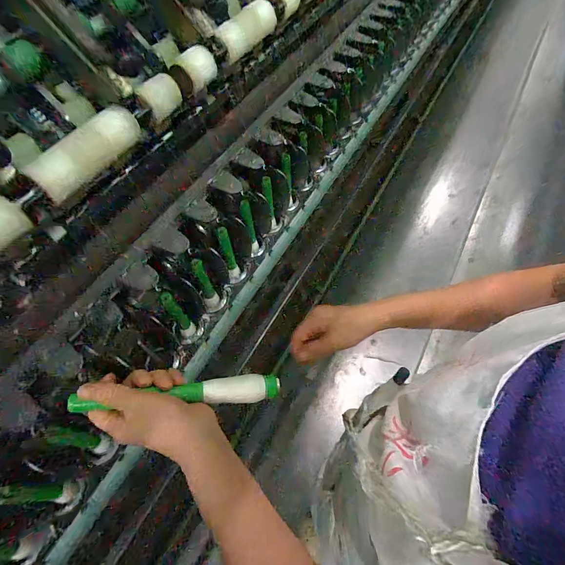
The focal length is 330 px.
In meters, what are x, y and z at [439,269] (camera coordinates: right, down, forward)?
(0.754, -0.062, 1.587)

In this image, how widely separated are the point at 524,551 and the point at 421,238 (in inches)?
63.27

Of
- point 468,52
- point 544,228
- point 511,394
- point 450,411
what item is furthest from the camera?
point 468,52

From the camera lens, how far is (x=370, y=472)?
0.817 feet

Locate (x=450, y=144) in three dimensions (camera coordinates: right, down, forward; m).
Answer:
(0.967, -0.796, 1.901)

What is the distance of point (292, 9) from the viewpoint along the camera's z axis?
0.488 meters

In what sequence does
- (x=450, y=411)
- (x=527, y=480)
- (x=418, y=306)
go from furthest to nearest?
1. (x=418, y=306)
2. (x=450, y=411)
3. (x=527, y=480)

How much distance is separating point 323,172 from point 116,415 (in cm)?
64.6

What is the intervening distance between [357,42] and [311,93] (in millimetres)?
223

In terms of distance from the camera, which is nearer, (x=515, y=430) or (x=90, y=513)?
(x=515, y=430)

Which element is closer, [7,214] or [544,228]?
[7,214]

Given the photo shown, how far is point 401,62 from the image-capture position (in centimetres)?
103.3

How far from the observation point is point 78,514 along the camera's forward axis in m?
0.442

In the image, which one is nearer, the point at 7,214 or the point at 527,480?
the point at 527,480

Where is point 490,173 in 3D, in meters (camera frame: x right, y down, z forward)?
(1.156, -0.607, 1.838)

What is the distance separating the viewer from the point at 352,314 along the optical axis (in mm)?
406

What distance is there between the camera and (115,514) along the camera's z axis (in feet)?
1.455

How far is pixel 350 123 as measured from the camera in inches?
33.62

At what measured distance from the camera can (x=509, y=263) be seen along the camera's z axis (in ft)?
5.359

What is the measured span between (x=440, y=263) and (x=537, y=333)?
148.8 cm

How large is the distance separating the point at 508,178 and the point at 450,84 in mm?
788

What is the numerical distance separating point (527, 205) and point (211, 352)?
1820 millimetres

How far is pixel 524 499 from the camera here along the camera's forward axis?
6.13 inches
